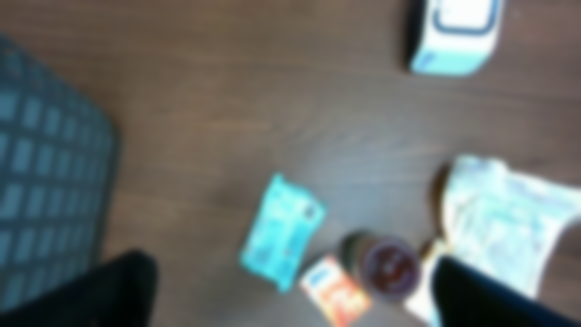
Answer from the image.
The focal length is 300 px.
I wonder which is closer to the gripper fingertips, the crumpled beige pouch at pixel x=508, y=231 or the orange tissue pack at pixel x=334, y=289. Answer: orange tissue pack
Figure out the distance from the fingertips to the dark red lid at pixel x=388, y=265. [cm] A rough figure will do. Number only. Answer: 23
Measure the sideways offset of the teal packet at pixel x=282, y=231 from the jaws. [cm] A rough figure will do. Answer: left by 1
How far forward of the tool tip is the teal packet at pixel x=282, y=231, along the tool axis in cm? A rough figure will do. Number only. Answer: 22
